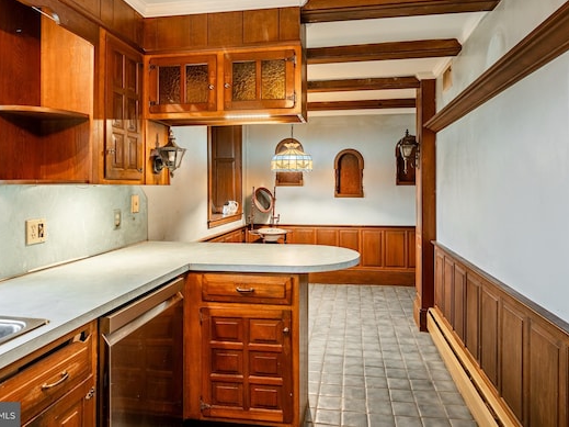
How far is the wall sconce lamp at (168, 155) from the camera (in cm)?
254.1
